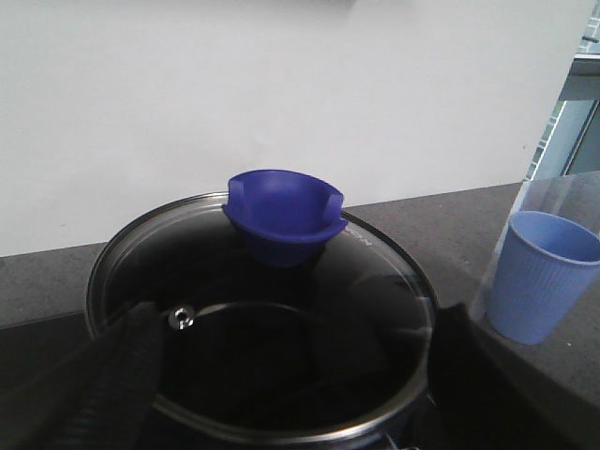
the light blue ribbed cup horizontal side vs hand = right
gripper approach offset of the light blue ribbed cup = 23.6 cm
